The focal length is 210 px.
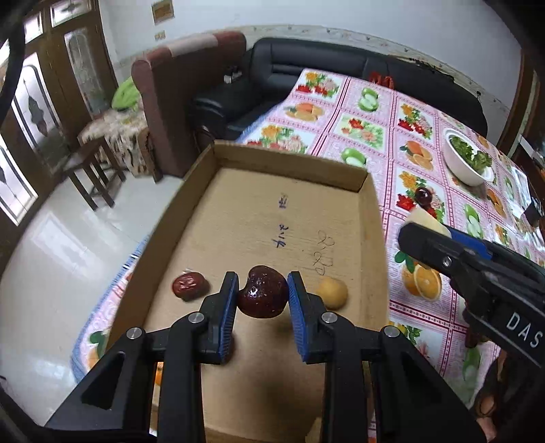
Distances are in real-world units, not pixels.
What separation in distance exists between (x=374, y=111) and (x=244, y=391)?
518mm

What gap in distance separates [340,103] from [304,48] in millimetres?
1126

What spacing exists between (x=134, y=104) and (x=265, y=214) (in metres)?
2.209

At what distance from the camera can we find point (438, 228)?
95 mm

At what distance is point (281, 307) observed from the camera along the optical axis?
4.29 inches

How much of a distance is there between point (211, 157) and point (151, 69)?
99.0cm

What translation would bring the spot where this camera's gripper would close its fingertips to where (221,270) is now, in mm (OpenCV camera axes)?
(-38, 9, 61)

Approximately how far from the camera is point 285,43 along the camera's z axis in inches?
42.21

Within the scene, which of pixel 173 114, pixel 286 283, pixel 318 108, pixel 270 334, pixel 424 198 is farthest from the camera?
pixel 173 114

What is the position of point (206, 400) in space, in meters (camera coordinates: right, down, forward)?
(-0.045, 0.144, 0.122)

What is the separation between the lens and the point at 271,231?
0.217m

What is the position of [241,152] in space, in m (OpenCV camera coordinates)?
(-0.026, -0.089, 0.254)

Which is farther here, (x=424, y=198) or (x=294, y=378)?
(x=424, y=198)

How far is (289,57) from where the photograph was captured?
110.0 centimetres

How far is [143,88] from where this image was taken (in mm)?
855

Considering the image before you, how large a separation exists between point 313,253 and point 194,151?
1.409 metres

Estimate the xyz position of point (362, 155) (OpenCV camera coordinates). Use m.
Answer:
(0.161, -0.109, 0.299)

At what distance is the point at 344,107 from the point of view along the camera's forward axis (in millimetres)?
381

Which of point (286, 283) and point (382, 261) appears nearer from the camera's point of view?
point (286, 283)

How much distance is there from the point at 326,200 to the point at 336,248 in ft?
0.215

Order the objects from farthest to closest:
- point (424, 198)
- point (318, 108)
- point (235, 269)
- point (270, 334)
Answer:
point (318, 108) → point (424, 198) → point (235, 269) → point (270, 334)

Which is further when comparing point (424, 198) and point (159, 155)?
point (159, 155)

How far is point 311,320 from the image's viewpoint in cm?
7.8

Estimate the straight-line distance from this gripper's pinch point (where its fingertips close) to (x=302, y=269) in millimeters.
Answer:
73

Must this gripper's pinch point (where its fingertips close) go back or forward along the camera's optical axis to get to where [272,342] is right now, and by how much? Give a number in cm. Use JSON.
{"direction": "forward", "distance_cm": 2.2}

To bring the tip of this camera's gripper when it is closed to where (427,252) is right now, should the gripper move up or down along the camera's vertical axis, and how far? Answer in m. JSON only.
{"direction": "up", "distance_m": 0.019}

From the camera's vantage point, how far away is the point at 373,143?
32.1 cm
